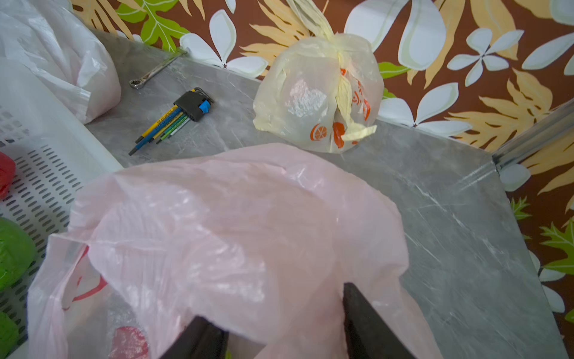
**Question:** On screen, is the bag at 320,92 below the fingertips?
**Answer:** No.

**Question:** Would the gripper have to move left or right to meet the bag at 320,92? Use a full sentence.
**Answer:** Relative to my fingers, the bag at 320,92 is on my right.

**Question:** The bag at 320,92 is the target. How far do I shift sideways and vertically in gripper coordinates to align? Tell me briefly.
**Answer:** Shift 0.050 metres to the right and 0.061 metres up.

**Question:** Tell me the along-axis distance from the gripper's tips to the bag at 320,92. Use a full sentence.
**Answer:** Projected onto the approach axis, the distance from the fingertips to the bag at 320,92 comes to 0.265 metres.

